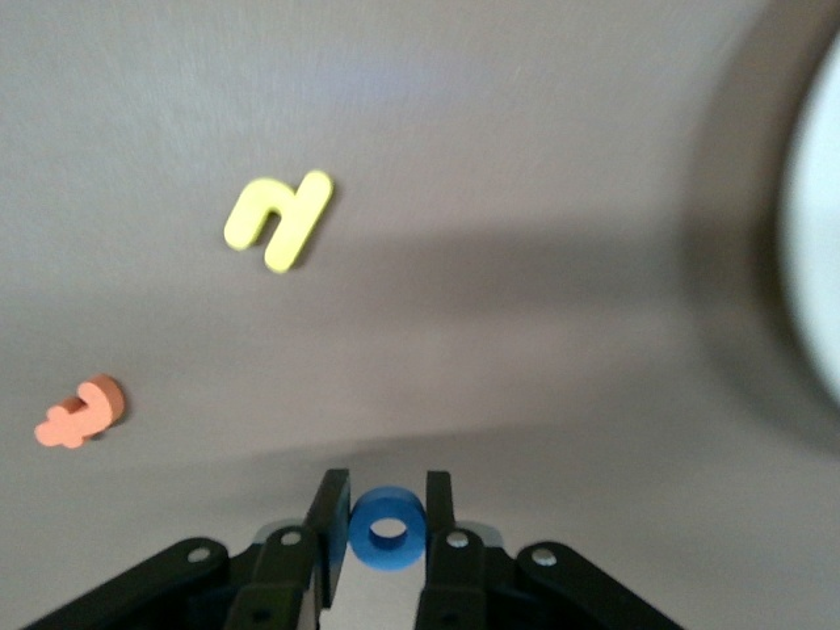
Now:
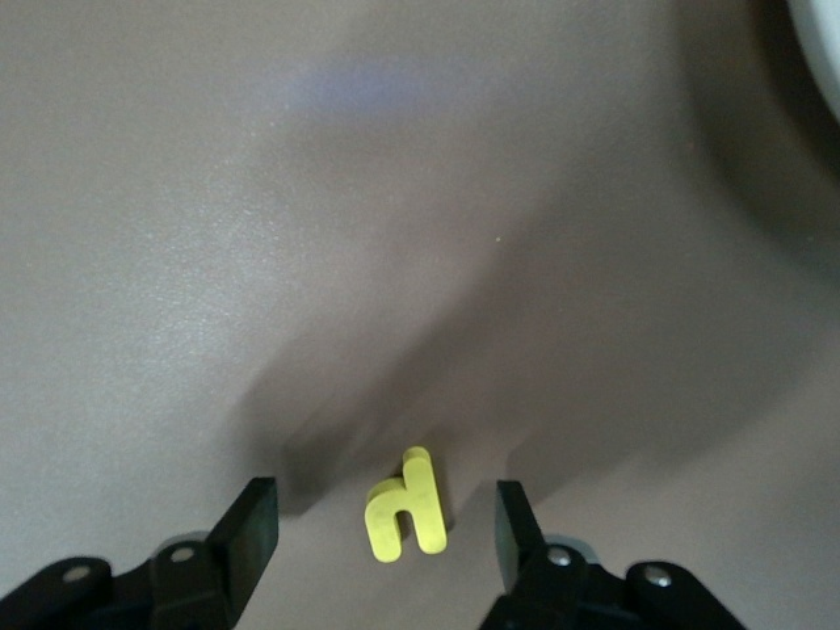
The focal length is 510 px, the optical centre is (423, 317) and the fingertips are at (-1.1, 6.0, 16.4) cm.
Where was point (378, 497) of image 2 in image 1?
[267, 182]
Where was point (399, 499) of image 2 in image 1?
[281, 200]
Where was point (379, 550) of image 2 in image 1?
[231, 230]
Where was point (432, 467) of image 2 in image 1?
[329, 195]
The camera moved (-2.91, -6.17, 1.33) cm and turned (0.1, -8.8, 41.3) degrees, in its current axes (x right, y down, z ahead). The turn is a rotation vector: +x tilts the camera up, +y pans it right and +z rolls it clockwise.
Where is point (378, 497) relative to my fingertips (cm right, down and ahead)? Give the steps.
Match in image 1: (267, 182)
Lens distortion: small
Without the rotation = (267, 182) rotated by (-0.1, 8.8, -41.3) degrees = (296, 293)
Parallax in y = 293 − 497 = -204 px
Pixels from centre = 293 − 317 = -24 px
Depth = (focal length × move down − pixels from centre × move ahead) / parallax = (510 × (-6.17) − (-24) × 1.33) / (-204) = (-3146.7 − (-31.92)) / (-204) = -3114.78 / (-204) = 15.3 cm
Right of the camera = (x − centre x) × depth / focal length = (378 − 423) × 15.3 / 510 = -1.4 cm
Down from the camera = (y − centre y) × depth / focal length = (497 − 317) × 15.3 / 510 = 5.4 cm
From the fingertips = (right, down, depth) − fingertips = (-1.4, 5.4, 15.3) − (-1.1, 6.0, 16.4) = (-0.3, -0.6, -1.1) cm
Between the fingers? yes
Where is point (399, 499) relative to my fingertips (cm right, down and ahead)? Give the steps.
Match in image 1: (281, 200)
Lens distortion: small
Without the rotation = (281, 200) rotated by (-0.1, 8.8, -41.3) degrees = (317, 297)
Parallax in y = 297 − 499 = -202 px
Pixels from centre = 297 − 317 = -20 px
Depth = (focal length × move down − pixels from centre × move ahead) / parallax = (510 × (-6.17) − (-20) × 1.33) / (-202) = (-3146.7 − (-26.6)) / (-202) = -3120.1 / (-202) = 15.4 cm
Right of the camera = (x − centre x) × depth / focal length = (399 − 423) × 15.4 / 510 = -0.7 cm
Down from the camera = (y − centre y) × depth / focal length = (499 − 317) × 15.4 / 510 = 5.5 cm
From the fingertips = (right, down, depth) − fingertips = (-0.7, 5.5, 15.4) − (-1.1, 6.0, 16.4) = (0.4, -0.5, -1.0) cm
Between the fingers? yes
